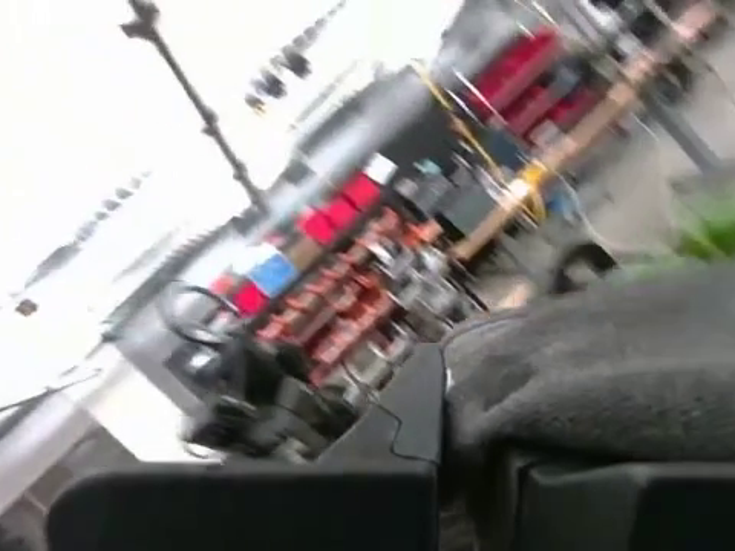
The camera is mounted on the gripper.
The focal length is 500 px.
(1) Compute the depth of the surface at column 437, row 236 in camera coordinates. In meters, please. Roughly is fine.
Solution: 2.39 meters
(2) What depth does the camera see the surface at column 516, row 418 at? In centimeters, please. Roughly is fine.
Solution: 7 centimeters
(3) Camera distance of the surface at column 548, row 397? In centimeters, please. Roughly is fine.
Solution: 7 centimeters
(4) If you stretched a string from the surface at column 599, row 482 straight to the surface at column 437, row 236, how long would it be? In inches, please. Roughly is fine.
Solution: 94 inches
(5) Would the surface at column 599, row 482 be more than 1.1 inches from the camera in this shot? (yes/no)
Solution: yes
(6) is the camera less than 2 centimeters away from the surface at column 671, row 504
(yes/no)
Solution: no
